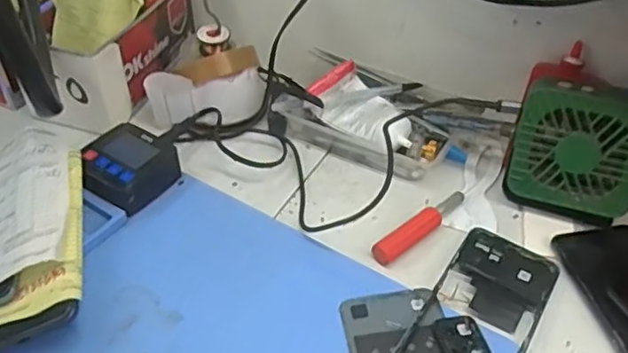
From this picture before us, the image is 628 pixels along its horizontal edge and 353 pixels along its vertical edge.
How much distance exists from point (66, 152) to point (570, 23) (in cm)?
42.7

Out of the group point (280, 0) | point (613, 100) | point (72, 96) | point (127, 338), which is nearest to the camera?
point (127, 338)

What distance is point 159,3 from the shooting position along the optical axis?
0.619 meters

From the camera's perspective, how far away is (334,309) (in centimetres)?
46.0

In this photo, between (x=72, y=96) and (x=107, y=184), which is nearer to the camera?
(x=107, y=184)

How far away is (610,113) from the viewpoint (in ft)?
1.560

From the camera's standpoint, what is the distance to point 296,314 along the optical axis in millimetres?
456

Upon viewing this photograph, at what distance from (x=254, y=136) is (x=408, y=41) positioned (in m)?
0.176

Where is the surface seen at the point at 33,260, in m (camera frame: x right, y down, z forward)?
(-0.191, 0.057, 0.427)

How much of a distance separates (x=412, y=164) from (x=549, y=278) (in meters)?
0.152

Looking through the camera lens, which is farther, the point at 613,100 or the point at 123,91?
the point at 123,91

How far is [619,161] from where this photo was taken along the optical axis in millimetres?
486

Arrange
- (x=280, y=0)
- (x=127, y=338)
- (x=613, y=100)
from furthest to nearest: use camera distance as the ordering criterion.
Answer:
(x=280, y=0), (x=613, y=100), (x=127, y=338)

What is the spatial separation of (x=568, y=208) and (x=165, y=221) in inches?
13.13

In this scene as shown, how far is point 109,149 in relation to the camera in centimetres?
53.6

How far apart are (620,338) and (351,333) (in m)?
0.192

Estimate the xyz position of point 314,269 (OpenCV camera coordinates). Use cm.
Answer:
(0.0, 7.2, 48.9)

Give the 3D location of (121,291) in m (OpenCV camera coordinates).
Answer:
(-0.140, 0.084, 0.458)

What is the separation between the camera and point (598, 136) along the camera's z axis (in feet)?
1.584

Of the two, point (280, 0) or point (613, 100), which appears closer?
point (613, 100)

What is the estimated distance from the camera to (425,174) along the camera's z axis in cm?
56.6

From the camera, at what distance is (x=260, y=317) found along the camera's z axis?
456mm

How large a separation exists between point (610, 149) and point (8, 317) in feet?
1.484
